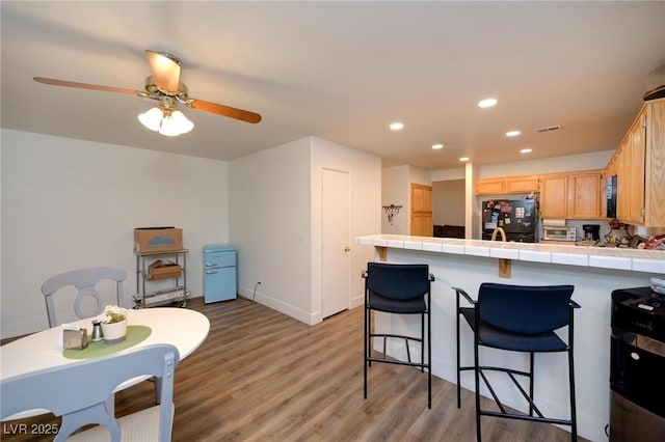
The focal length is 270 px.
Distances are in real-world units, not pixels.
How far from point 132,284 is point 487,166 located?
682cm

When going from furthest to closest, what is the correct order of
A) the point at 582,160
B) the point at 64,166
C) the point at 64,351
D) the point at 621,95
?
the point at 582,160, the point at 64,166, the point at 621,95, the point at 64,351

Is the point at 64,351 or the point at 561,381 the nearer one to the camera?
the point at 64,351

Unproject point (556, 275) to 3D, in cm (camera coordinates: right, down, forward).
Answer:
(154, 38, 183)

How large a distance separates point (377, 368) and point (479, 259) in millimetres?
1398

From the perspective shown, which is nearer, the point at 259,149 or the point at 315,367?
the point at 315,367

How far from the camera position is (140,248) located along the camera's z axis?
3852 millimetres

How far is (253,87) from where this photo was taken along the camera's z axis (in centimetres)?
215

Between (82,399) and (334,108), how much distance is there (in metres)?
2.53

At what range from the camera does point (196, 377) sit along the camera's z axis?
2.42 metres

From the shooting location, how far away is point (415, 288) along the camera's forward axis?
6.70ft

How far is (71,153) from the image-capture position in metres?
3.56

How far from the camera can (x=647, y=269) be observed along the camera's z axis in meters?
1.42

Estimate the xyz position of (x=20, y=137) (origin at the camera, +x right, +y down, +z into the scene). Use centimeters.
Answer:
(-380, -102, 324)

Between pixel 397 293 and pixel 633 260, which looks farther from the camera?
pixel 397 293

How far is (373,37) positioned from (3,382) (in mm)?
2033

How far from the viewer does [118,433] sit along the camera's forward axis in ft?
3.13

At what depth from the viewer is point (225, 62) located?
1803mm

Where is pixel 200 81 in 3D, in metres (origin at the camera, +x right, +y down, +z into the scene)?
(-1.02, -1.07, 2.04)

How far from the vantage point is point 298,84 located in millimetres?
2105

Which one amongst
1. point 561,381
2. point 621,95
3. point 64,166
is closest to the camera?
point 561,381

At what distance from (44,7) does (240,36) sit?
3.07ft

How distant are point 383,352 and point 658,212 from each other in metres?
2.38
